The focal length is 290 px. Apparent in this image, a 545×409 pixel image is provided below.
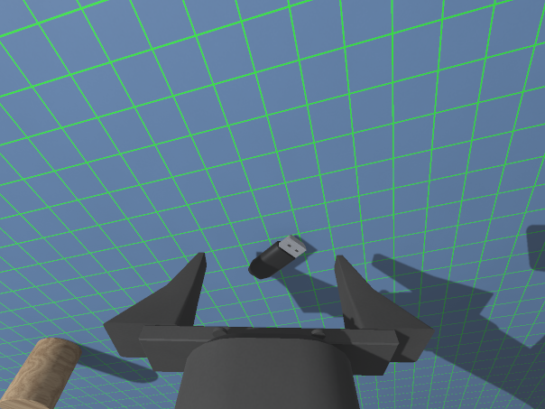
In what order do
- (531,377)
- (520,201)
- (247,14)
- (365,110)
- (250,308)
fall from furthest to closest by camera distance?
(531,377) > (250,308) > (520,201) > (365,110) > (247,14)

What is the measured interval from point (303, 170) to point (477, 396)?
1.152 feet

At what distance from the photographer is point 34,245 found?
0.565 ft

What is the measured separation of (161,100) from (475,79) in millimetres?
131

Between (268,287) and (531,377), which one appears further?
(531,377)

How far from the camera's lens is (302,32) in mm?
111

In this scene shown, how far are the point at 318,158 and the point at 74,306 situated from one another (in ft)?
0.659

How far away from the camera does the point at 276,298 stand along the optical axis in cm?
20.6

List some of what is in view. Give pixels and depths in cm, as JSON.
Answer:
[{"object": "plug", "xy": [276, 257], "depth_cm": 17.0}, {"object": "cylinder", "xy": [41, 378], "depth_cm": 20.9}]

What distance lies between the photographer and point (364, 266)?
0.188 m

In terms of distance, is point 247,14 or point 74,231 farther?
point 74,231

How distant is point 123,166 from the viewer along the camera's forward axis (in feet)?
0.468

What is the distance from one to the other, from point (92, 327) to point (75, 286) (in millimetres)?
49

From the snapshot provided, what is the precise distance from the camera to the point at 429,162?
5.67 inches

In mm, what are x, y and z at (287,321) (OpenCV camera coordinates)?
(12, 91, 223)

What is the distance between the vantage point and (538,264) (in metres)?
0.189

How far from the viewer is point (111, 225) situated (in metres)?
0.164

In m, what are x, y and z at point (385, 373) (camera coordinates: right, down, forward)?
(0.109, 0.162, 0.277)
